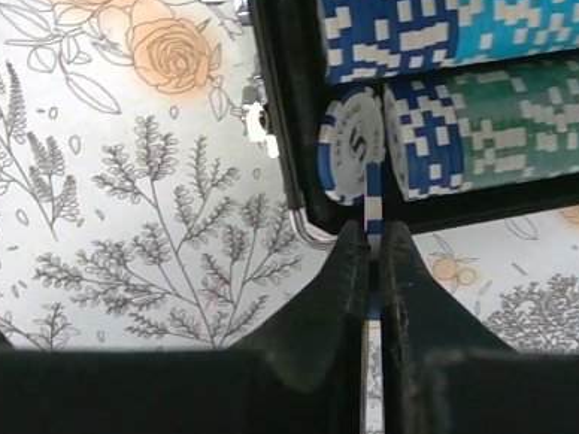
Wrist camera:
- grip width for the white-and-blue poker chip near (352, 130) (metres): 0.022
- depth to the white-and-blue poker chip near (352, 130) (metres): 0.203
